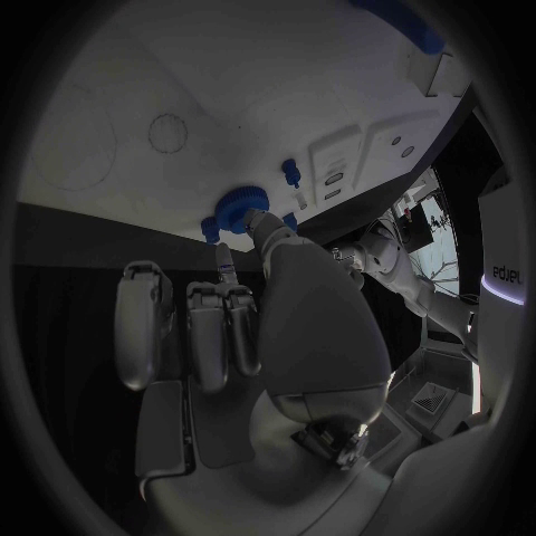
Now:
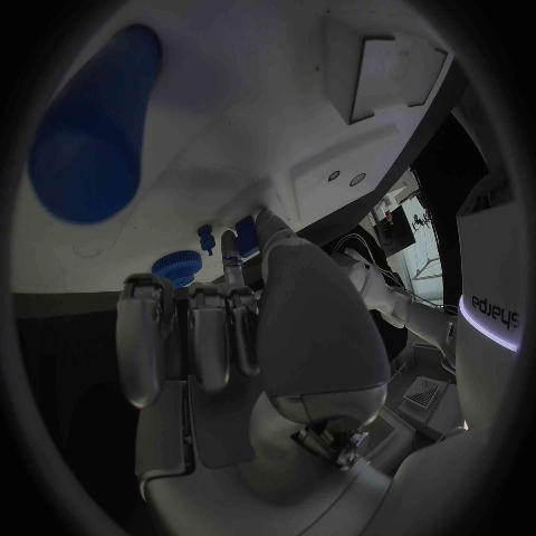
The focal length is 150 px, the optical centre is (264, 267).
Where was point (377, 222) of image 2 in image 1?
[396, 219]
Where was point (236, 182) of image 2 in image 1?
[336, 118]
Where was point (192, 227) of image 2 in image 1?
[282, 153]
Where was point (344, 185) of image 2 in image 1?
[395, 156]
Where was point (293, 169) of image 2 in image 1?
[372, 124]
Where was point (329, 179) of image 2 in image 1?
[391, 143]
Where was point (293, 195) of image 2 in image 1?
[361, 153]
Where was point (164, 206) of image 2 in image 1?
[279, 110]
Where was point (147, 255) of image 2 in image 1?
[224, 176]
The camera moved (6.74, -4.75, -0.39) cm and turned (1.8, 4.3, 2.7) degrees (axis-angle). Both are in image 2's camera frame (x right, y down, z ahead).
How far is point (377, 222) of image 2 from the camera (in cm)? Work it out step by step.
Match in image 1: (396, 219)
Lens distortion: too large to triangulate
Depth: about 129.4 cm
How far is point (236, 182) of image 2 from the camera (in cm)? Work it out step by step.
Match in image 1: (336, 118)
Lens distortion: too large to triangulate
Depth: about 10.1 cm
